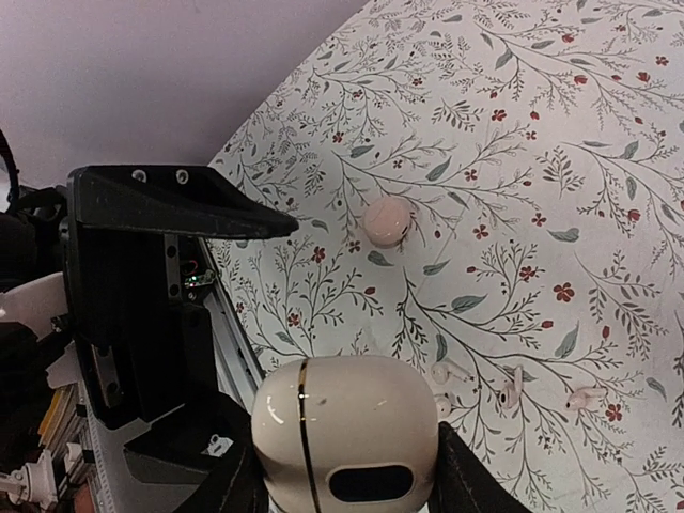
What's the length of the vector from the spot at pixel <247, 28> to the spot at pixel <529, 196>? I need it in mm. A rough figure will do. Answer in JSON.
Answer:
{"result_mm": 553}
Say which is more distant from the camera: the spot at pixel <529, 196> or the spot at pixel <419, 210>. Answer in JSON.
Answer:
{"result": "spot at pixel <419, 210>"}
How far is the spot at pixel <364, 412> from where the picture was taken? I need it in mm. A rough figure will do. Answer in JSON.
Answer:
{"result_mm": 70}
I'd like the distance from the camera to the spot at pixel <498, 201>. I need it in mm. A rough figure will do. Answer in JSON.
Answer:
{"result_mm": 312}
